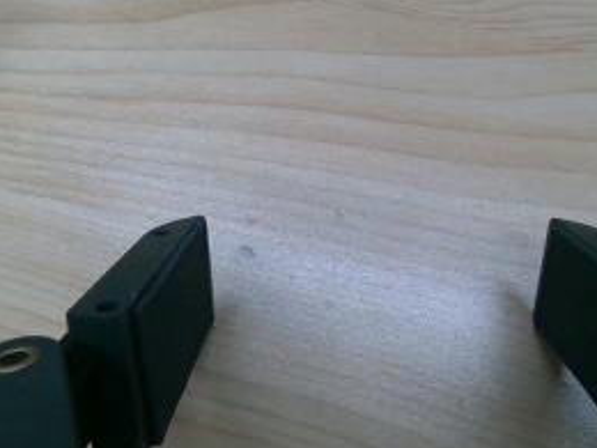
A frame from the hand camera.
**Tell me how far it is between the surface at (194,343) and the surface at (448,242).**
approximately 5.9 cm

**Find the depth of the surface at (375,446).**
approximately 9.1 cm

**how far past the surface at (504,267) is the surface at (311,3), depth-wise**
approximately 4.7 cm

